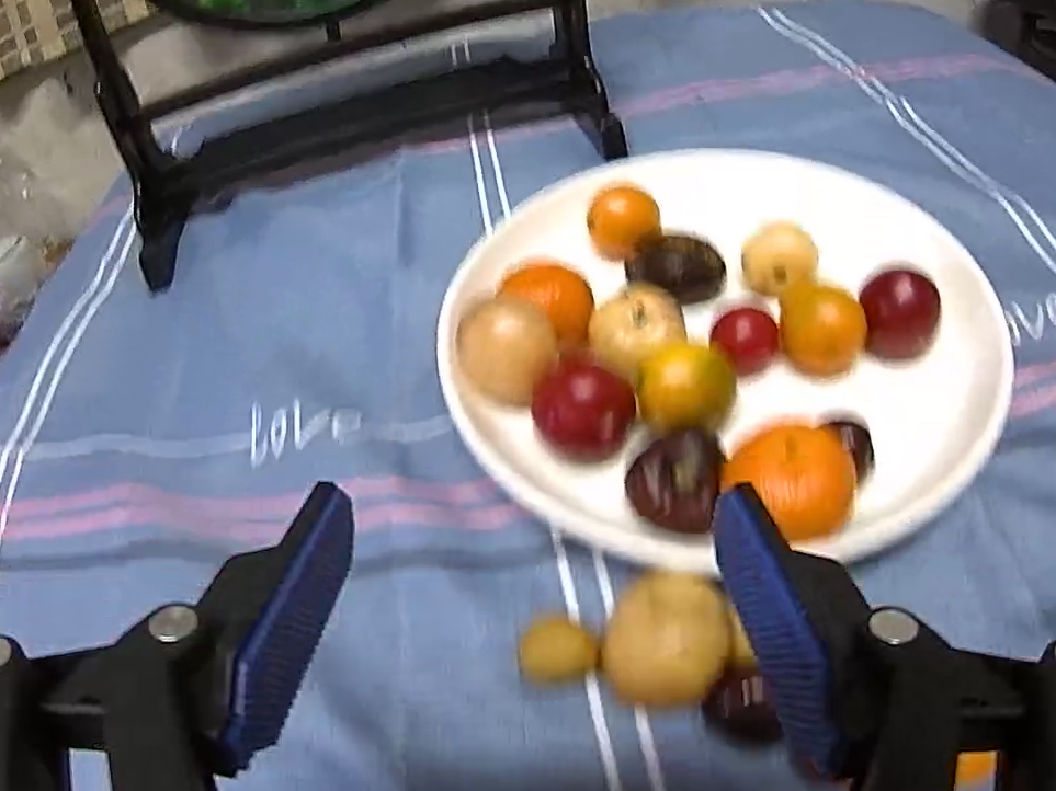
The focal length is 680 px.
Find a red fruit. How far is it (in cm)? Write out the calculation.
Position in the image: (582, 410)
Opposite edges: (537, 383), (627, 437)
Span in pixels = sqrt((627 - 537)^2 + (437 - 383)^2) = 105 px
True span ≈ 3.9 cm
Distance from the camera = focal length * true span / span in pixels = 680 * 3.9 / 105 = 25.3 cm
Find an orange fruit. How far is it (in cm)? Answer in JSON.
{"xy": [795, 465], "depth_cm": 19.0}
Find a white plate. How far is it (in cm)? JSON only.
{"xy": [935, 415], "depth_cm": 24.3}
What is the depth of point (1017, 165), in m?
0.362
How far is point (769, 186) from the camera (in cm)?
35.6
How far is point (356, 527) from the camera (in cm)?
25.3
